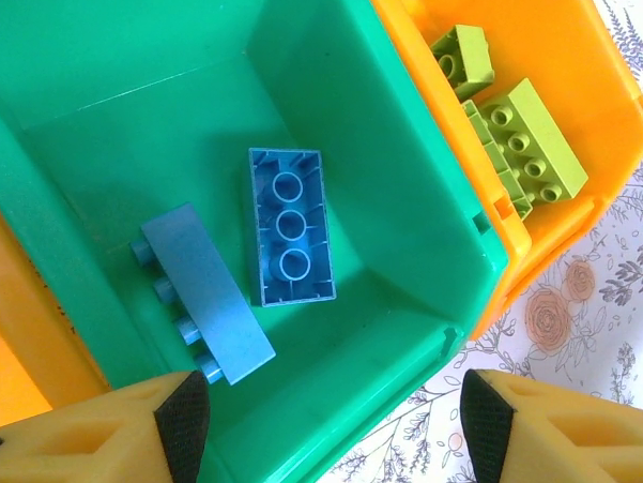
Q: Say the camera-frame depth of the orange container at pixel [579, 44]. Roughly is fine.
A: Depth: 7 inches.
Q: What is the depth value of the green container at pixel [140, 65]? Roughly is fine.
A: Its depth is about 6 inches.
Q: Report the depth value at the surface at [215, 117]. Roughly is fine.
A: Roughly 7 inches.
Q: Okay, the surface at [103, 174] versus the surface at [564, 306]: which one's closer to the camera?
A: That would be the surface at [103, 174].
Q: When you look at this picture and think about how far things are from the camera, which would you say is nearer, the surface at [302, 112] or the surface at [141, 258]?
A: The surface at [141, 258] is closer.
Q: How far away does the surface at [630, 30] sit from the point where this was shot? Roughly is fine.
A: Its depth is about 13 inches.
